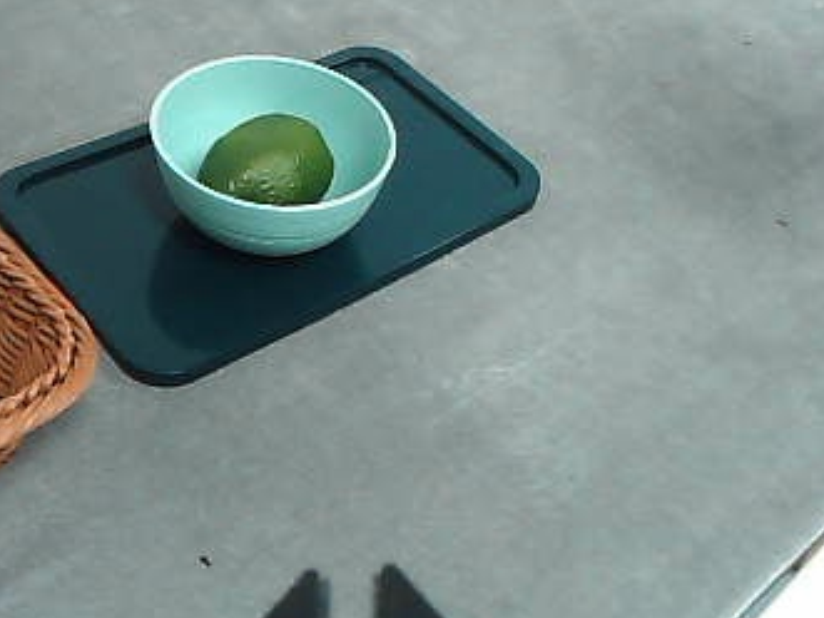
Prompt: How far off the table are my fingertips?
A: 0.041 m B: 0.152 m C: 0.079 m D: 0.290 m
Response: D: 0.290 m

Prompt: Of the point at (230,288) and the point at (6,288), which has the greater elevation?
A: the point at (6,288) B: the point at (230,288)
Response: A: the point at (6,288)

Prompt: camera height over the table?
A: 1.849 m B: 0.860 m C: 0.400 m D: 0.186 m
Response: C: 0.400 m

